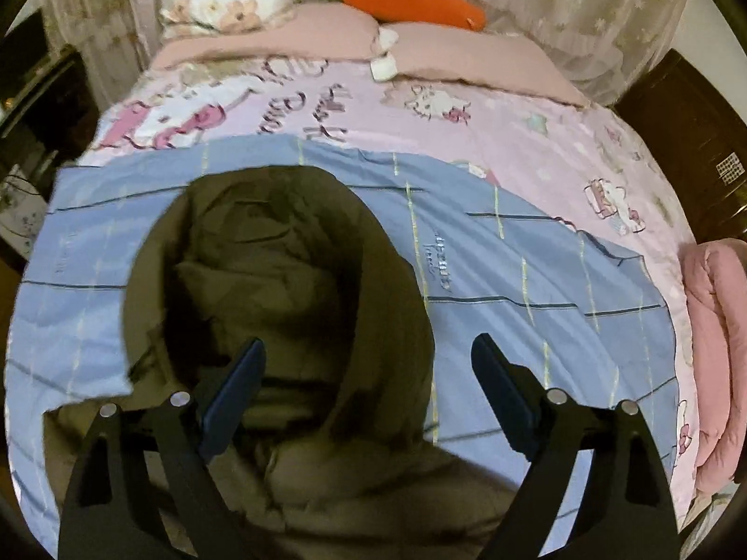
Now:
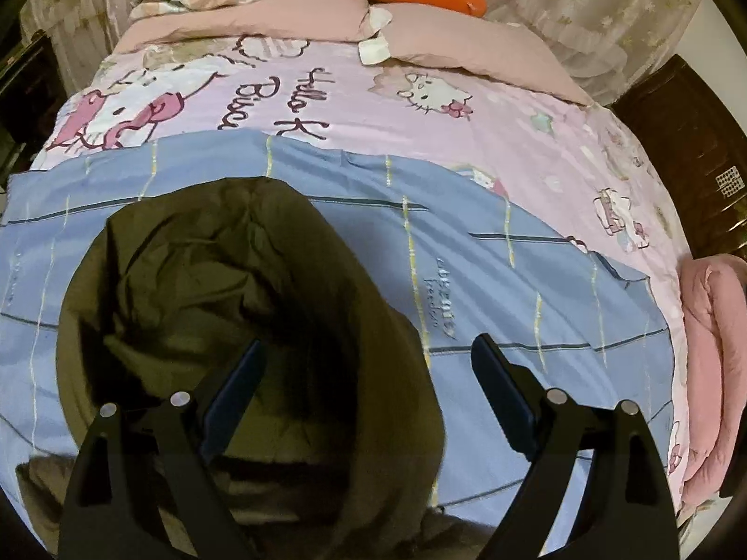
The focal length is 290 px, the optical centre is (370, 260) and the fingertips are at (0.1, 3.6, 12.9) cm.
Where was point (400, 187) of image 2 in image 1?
[406, 176]
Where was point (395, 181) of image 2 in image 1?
[401, 172]
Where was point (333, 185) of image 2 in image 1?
[351, 175]
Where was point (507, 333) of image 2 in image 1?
[496, 289]
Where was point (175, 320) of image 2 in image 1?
[236, 256]
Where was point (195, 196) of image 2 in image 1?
[253, 173]
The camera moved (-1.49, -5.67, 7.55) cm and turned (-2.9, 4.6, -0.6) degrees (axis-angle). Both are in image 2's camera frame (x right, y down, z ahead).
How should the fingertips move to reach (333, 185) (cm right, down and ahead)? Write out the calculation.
Same point in image 1: (351, 175)
Lens distortion: small
Corrected for the turn = (351, 175) rotated by (2.9, -4.6, 0.6) degrees = (328, 158)
Disparity in y = 158 − 185 = -27 px
Pixels from centre = 158 − 260 = -102 px
Depth = (focal length × move down − pixels from centre × move ahead) ÷ disparity = (290 × (-5.67) − (-102) × 7.55) ÷ (-27) = (-1644.3 − (-770.1)) ÷ (-27) = -874.2 ÷ (-27) = 32.4 cm
Right of the camera ≈ -4.2 cm
Down from the camera ≈ -8.7 cm
From the fingertips = (right, down, depth) − fingertips = (-4.2, -8.7, 32.4) − (0.1, 3.6, 12.9) = (-4.3, -12.3, 19.5) cm
If I closed now, would that point be between the fingertips? no
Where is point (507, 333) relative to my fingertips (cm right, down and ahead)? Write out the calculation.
Same point in image 1: (496, 289)
Lens distortion: too large to triangulate
Depth by eye ≈ 28.1 cm
Right of the camera ≈ 14.9 cm
Down from the camera ≈ 7.9 cm
From the fingertips = (right, down, depth) − fingertips = (14.9, 7.9, 28.1) − (0.1, 3.6, 12.9) = (14.8, 4.3, 15.2) cm
If I closed now, would that point be between the fingertips? no
